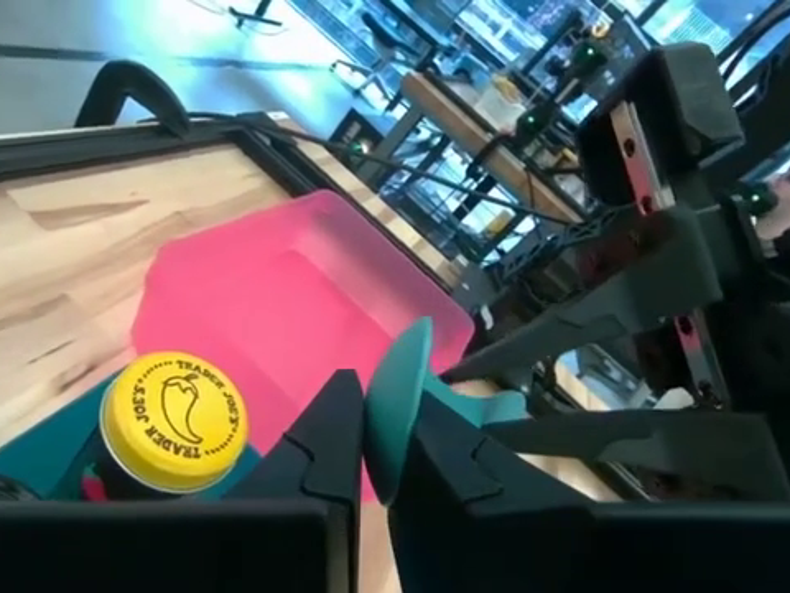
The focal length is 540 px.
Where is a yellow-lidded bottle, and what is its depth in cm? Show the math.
Location: (176, 412)
Edges: (123, 370), (227, 474)
Span in the image = √((227 - 123)² + (474 - 370)²) = 147 px
True span ≈ 4.8 cm
Depth = focal length × true span / span in the image = 540 × 4.8 / 147 = 17.6 cm
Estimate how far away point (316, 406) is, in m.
0.087
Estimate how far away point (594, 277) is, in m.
0.187
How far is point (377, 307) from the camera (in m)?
0.521
